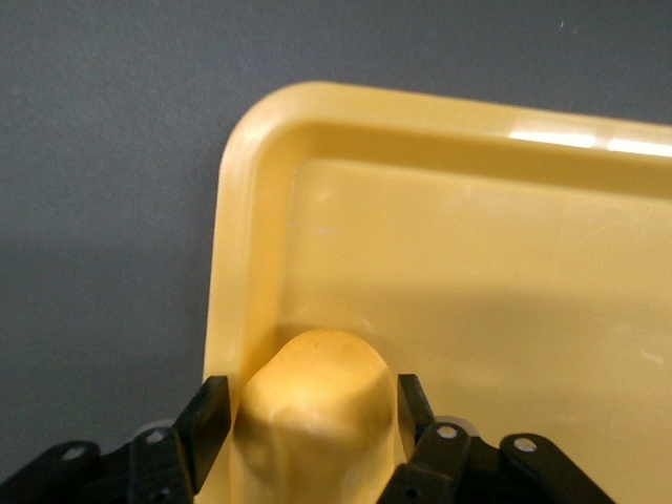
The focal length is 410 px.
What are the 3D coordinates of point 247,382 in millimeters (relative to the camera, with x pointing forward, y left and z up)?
(159, 36, -50)

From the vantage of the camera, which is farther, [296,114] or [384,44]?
[384,44]

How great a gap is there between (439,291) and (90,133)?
170 mm

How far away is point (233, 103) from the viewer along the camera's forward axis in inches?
7.04

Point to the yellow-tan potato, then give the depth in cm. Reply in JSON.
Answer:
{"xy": [314, 399], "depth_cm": 13.7}

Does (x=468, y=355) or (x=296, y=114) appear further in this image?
(x=468, y=355)

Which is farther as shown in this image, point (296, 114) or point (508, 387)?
point (508, 387)

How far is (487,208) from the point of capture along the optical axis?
183mm

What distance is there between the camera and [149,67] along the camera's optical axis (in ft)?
0.577

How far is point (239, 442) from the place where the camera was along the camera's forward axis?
143 millimetres

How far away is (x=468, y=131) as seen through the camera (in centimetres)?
15.4

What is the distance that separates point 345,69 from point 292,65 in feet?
0.078

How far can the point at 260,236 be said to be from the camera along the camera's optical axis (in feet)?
0.525

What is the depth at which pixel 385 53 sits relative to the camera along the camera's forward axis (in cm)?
17.9

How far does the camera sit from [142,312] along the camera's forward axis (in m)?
0.186

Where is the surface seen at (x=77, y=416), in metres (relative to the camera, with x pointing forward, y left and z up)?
(0.189, 0.123, -0.075)

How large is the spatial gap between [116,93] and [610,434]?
0.902 feet

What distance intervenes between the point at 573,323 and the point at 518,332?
0.026 meters
